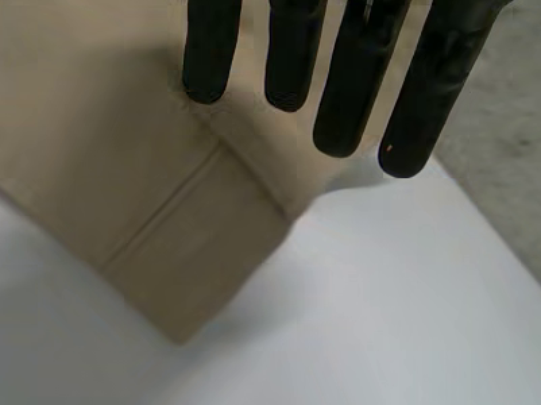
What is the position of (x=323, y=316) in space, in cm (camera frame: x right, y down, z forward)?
(3.6, 8.0, 37.7)

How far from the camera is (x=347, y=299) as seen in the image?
1.326 feet

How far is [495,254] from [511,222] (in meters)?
0.053

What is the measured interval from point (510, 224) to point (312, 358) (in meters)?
0.361

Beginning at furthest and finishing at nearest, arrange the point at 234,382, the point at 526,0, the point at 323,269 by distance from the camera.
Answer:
the point at 526,0 > the point at 323,269 > the point at 234,382

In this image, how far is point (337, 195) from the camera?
48.0 centimetres

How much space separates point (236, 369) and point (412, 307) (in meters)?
0.193

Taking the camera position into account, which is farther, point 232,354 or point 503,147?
point 503,147

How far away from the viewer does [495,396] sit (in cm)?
44.2

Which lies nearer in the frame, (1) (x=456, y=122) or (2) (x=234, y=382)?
(2) (x=234, y=382)

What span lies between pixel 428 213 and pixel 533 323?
5.77 inches

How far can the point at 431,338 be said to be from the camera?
1.429 ft

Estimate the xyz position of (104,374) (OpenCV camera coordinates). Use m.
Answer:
(-0.083, 0.086, 0.254)

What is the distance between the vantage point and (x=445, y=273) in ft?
1.651

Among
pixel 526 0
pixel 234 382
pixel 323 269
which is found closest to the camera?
pixel 234 382

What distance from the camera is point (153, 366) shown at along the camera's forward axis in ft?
0.899

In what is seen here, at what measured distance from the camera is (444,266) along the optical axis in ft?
1.671

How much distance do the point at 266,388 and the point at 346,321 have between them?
9.9cm

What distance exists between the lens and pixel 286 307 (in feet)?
1.189

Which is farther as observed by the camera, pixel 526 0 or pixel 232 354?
pixel 526 0

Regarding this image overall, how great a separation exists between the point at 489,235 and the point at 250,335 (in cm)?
36.6

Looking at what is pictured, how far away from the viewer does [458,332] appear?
1.513 ft

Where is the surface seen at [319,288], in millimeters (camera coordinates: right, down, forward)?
(35, 63, 392)
